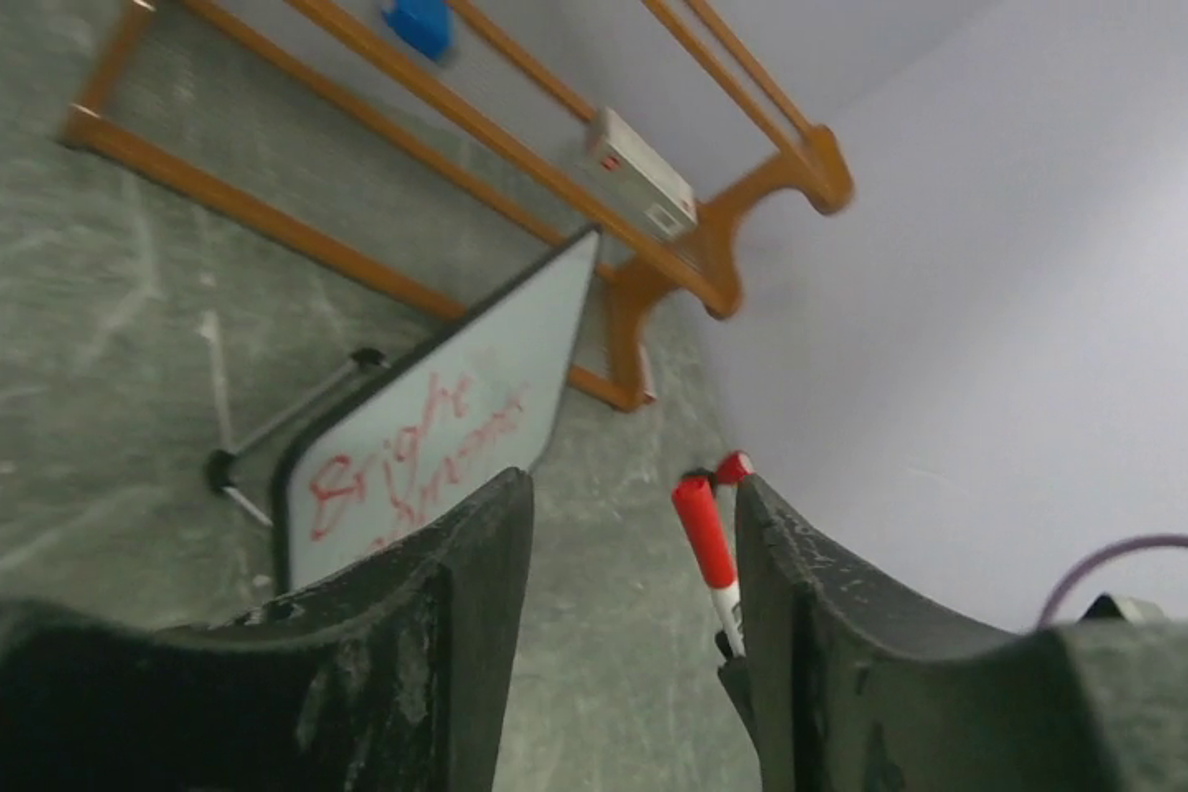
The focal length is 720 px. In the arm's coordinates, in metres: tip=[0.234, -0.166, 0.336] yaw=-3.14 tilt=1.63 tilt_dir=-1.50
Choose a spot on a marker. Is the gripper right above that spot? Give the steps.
Marker: at (697, 507)
Going straight down, the gripper lands at: (63, 781)
Error right in the picture ≈ 0.059 m
Error up in the picture ≈ 0.040 m
Picture right, in the arm's axes = (cos(yaw), sin(yaw)) = (cos(-3.14), sin(-3.14)) = (-1.000, -0.002)
Picture up, in the arm's axes = (-sin(yaw), cos(yaw)) = (0.002, -1.000)
Move = error right * picture right + error up * picture up = 0.059 * (-1.000, -0.002) + 0.040 * (0.002, -1.000) = (-0.059, -0.040) m
Goal = tip + move = (0.234, -0.166) + (-0.059, -0.040) = (0.175, -0.206) m
Length of the move = sqrt((-0.059)^2 + (-0.040)^2) = 0.071 m
Lined up (within 0.02 m)? 0.071 >= 0.02, so no
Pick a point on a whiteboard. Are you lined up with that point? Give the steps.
Whiteboard: at (447, 421)
Going straight down, the gripper lands at: (63, 781)
Error right in the picture ≈ 0.047 m
Error up in the picture ≈ 0.154 m
Picture right, in the arm's axes = (cos(yaw), sin(yaw)) = (cos(-3.14), sin(-3.14)) = (-1.000, -0.002)
Picture up, in the arm's axes = (-sin(yaw), cos(yaw)) = (0.002, -1.000)
Move = error right * picture right + error up * picture up = 0.047 * (-1.000, -0.002) + 0.154 * (0.002, -1.000) = (-0.047, -0.154) m
Goal = tip + move = (0.234, -0.166) + (-0.047, -0.154) = (0.187, -0.320) m
Length of the move = sqrt((-0.047)^2 + (-0.154)^2) = 0.161 m
Lined up (within 0.02 m)? 0.161 >= 0.02, so no
